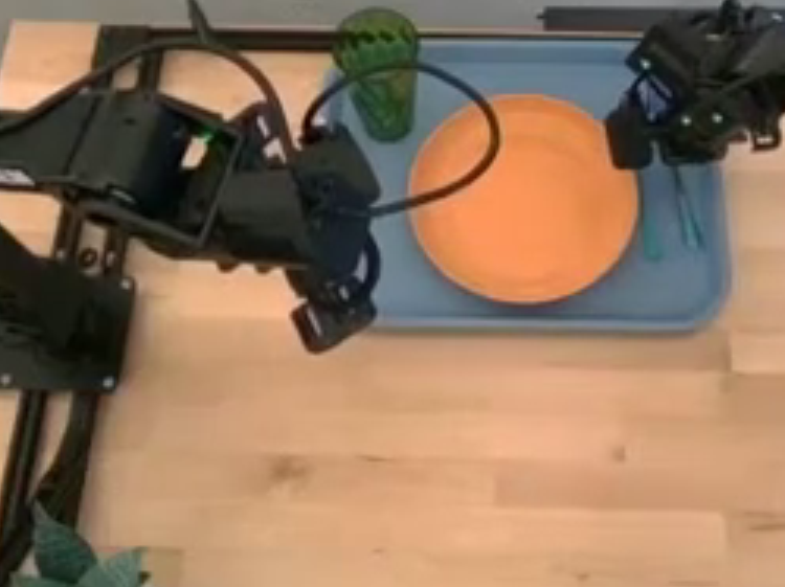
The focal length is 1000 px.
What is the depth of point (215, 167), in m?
0.569
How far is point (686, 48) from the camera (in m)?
0.936
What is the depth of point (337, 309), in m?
0.672
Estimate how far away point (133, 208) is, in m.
0.548
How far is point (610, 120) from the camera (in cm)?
104.2
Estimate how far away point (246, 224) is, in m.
0.571
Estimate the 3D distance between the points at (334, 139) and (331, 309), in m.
0.114
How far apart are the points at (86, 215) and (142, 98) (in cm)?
7.1
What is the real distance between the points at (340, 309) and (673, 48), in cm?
44.0
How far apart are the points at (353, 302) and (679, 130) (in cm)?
48.1
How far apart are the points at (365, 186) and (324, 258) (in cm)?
9.8
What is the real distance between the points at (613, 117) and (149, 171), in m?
0.589
